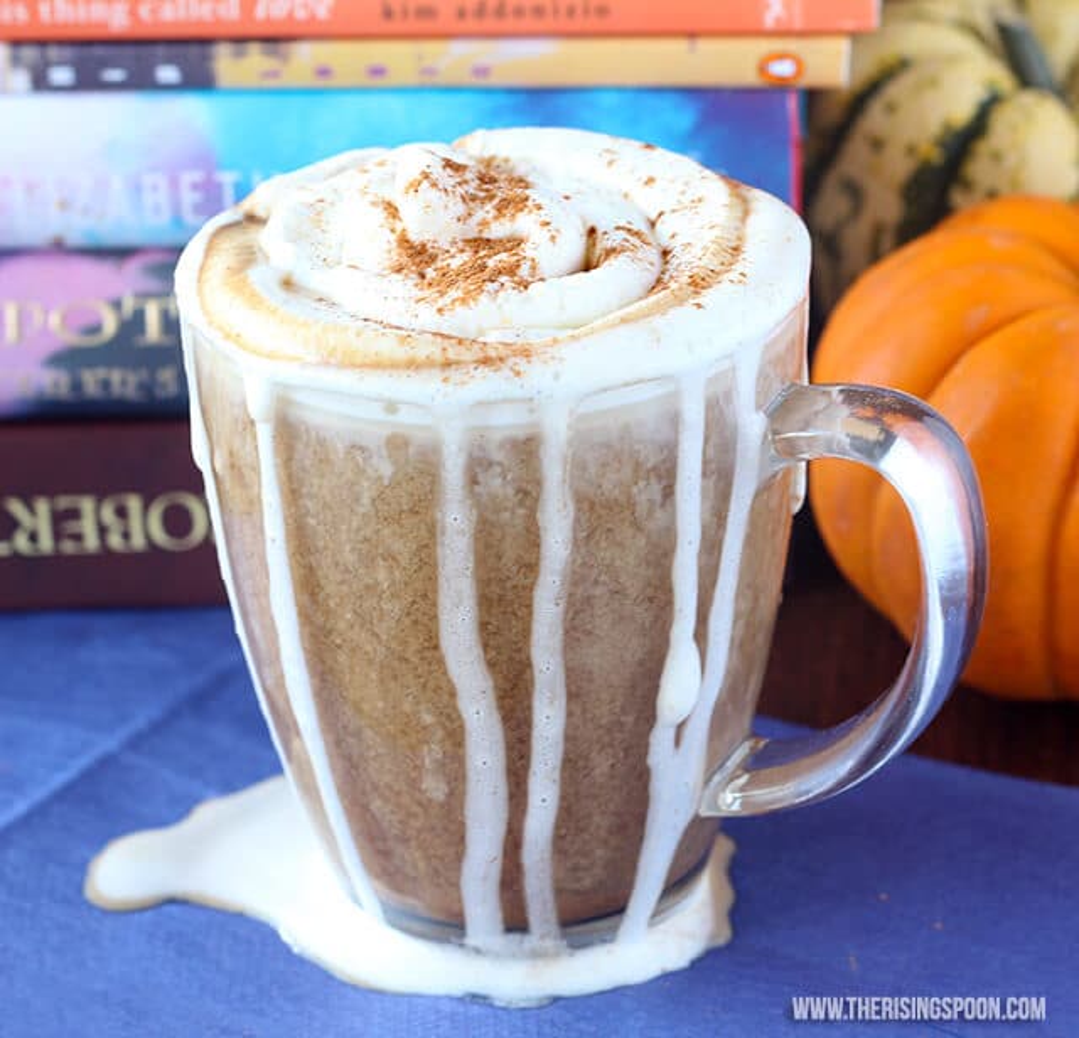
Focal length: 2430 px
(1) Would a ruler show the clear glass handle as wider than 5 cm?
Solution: No.
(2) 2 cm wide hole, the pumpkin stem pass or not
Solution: Yes.
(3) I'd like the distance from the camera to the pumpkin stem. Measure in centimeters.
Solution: About 50.5 cm.
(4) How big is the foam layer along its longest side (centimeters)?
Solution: About 8.9 cm.
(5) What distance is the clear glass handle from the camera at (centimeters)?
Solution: About 33.8 cm.
